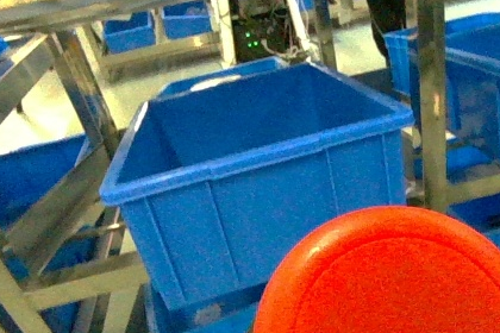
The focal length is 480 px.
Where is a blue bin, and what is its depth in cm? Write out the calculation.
Pixel: (229, 170)
Endpoints: (125, 217), (399, 133)
Size in the image = √((399 − 125)² + (217 − 133)²) = 287 px
Real size ≈ 31.0 cm
Distance from the camera = focal length × real size / size in the image = 480 × 31.0 / 287 = 51.8 cm
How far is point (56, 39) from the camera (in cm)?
114.0
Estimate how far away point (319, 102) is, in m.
0.917
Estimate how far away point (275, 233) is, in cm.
55.7
